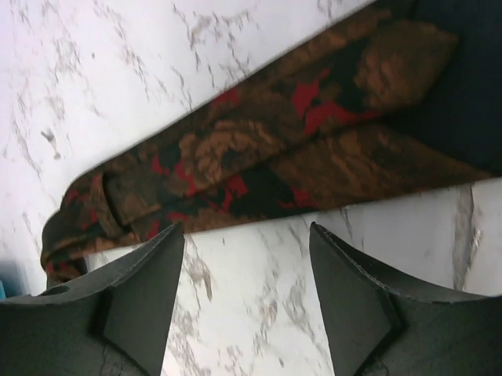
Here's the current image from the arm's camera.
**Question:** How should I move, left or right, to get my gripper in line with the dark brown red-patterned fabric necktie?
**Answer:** For alignment with the dark brown red-patterned fabric necktie, the direction of travel is right.

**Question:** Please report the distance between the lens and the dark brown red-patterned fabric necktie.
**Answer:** Judging by eye, the dark brown red-patterned fabric necktie is 14.2 centimeters from the camera.

